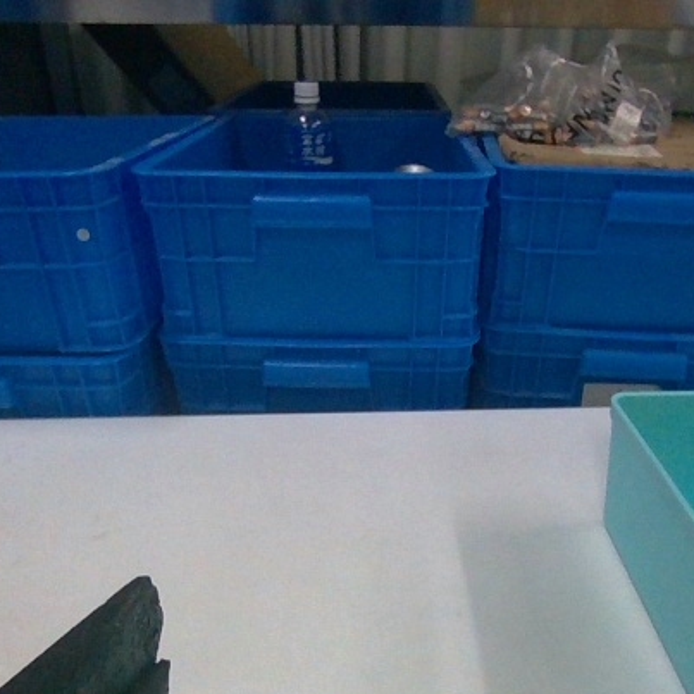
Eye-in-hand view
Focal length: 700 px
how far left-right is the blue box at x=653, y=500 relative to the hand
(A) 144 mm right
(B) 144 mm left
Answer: (A)
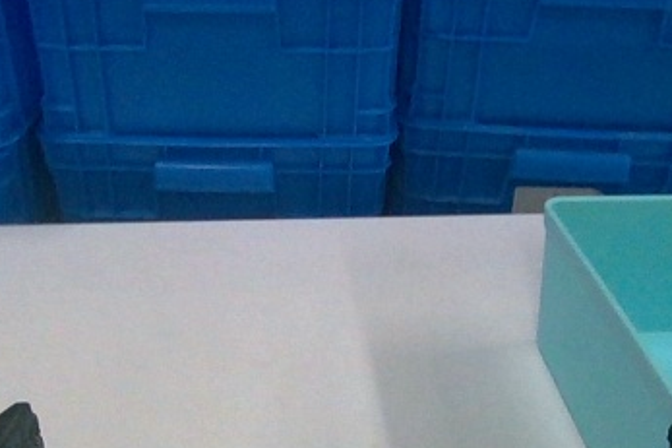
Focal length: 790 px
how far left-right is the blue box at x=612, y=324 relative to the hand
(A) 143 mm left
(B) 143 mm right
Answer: (B)
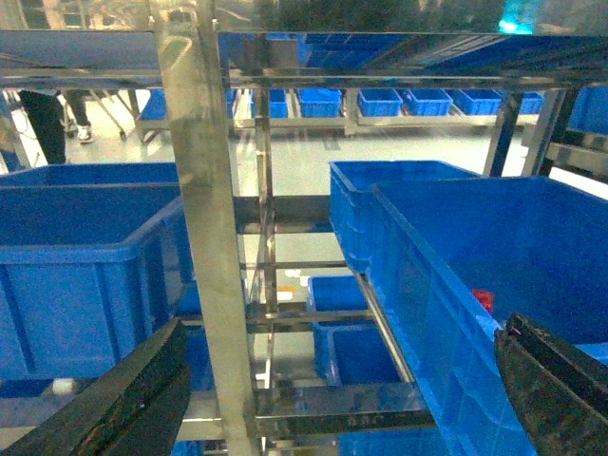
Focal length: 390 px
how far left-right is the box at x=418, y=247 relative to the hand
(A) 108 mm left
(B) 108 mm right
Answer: (B)
